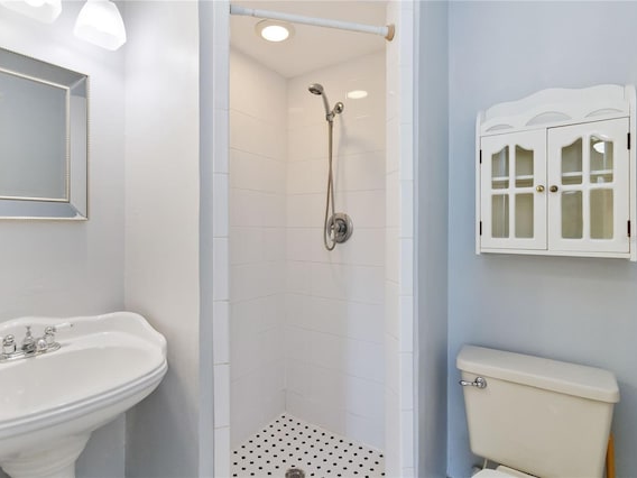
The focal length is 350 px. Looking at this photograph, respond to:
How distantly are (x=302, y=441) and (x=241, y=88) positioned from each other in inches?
78.3

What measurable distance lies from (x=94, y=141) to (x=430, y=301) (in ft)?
4.86

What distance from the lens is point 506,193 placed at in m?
1.36

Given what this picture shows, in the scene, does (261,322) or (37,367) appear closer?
(37,367)

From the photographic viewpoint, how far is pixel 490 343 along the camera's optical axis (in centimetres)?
153

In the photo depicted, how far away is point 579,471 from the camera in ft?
3.92

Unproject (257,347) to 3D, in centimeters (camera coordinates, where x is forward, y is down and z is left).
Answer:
(202, 63, 36)

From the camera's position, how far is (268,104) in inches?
81.1

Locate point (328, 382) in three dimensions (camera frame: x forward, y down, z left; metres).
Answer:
(2.07, 0.85, -0.05)

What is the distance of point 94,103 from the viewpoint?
4.43 ft

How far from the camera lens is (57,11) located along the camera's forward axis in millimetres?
1145

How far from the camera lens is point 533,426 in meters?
1.26

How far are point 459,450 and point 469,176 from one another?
3.96ft

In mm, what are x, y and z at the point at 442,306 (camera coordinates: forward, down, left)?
(1544, 295, -535)

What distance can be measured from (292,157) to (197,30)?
1.07m

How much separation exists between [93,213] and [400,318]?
4.14 ft

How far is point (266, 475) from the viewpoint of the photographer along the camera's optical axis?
1.68 m

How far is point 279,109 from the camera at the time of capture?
2134 millimetres

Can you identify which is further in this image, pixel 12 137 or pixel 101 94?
pixel 101 94

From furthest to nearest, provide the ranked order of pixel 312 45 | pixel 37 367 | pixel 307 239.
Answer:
pixel 307 239, pixel 312 45, pixel 37 367

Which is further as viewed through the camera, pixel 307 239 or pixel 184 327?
pixel 307 239

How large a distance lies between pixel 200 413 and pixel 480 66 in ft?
5.78

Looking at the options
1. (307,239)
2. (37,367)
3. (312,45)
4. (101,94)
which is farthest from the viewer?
(307,239)
